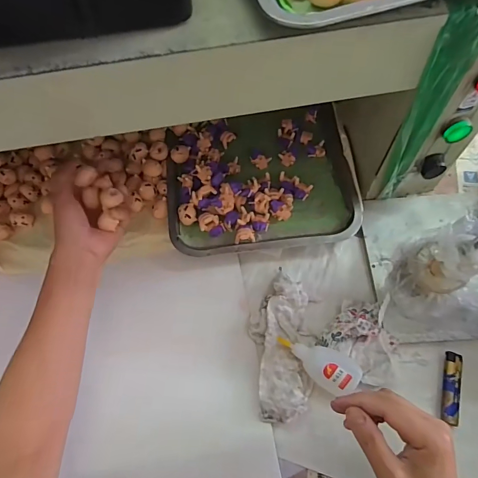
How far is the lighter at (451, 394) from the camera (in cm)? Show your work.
Endpoints: (454, 352), (448, 426)
Real size ≈ 8.6 cm
Apparent size = √((454 − 448)² + (426 − 352)²) = 74 px
Focal length ≈ 370 px
Depth = focal length × real size ÷ apparent size = 370 × 8.6 ÷ 74 = 43.0 cm
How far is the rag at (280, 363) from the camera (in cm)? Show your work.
Endpoints: (279, 270), (286, 422)
Real size ≈ 18.6 cm
Apparent size = √((286 − 279)² + (422 − 270)²) = 152 px
Depth = focal length × real size ÷ apparent size = 370 × 18.6 ÷ 152 = 45.3 cm
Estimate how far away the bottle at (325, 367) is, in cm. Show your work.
Endpoints: (278, 338), (358, 387)
Real size ≈ 11.0 cm
Apparent size = √((358 − 278)² + (387 − 338)²) = 94 px
Depth = focal length × real size ÷ apparent size = 370 × 11.0 ÷ 94 = 43.3 cm
